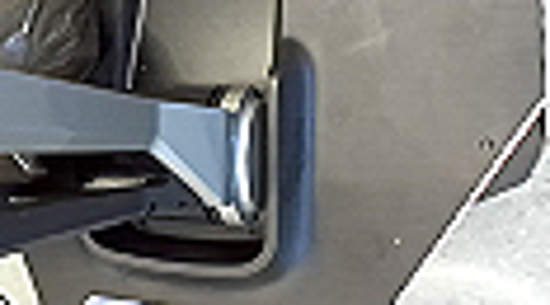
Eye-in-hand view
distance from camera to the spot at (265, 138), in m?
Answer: 0.359 m
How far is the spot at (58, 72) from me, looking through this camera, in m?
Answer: 0.323 m
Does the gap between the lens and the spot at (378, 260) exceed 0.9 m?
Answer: no
